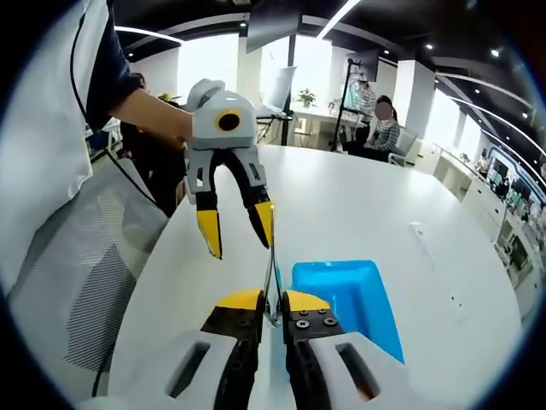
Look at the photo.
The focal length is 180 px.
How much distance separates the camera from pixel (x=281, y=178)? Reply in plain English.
I'd say 50.3 cm.
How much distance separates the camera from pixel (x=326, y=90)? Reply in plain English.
I'd say 321.2 cm.
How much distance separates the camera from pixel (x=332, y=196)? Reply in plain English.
I'd say 44.5 cm.
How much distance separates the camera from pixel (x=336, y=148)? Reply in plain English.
I'd say 214.4 cm.
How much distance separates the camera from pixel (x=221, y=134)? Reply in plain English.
I'd say 18.5 cm.
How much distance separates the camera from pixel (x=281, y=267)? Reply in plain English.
I'd say 27.3 cm.
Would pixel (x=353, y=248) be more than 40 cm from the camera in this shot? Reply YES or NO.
NO
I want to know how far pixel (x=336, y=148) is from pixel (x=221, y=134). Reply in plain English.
They're about 225.4 cm apart.
